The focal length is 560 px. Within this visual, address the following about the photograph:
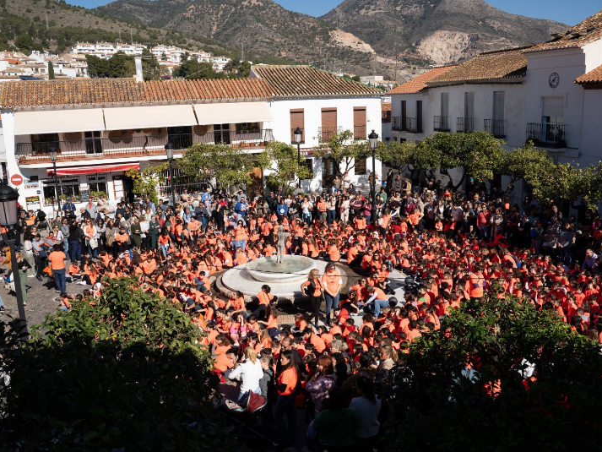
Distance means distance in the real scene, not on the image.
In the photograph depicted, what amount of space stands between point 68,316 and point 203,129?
2369 cm

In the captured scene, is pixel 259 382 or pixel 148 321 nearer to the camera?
pixel 148 321

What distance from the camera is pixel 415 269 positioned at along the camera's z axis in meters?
13.5

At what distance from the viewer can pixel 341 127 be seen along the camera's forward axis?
94.9 feet

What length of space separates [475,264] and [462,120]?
58.1 ft

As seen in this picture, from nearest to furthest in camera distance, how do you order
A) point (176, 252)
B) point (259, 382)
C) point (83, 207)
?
point (259, 382)
point (176, 252)
point (83, 207)

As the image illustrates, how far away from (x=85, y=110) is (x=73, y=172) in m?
3.02

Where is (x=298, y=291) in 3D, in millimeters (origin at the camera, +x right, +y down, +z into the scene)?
(-58, 1540, 13127)

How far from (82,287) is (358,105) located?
18600 millimetres

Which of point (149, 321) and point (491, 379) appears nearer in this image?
point (491, 379)

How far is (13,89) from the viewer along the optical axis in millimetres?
26488

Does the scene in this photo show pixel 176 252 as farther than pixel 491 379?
Yes

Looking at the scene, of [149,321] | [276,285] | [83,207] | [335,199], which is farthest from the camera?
[83,207]

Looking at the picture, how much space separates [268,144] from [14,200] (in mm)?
18531

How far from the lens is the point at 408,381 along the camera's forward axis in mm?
4758

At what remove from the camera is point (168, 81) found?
2944 cm

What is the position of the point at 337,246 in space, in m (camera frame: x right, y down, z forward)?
(0.96, 0.54, 14.86)

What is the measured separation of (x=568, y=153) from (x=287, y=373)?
1760cm

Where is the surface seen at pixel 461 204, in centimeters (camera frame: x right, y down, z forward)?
(516, -71, 1797)

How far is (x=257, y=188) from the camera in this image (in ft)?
93.9

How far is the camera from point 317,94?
94.1 ft

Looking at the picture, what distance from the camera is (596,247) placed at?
44.7 ft

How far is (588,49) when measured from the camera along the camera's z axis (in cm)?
1962
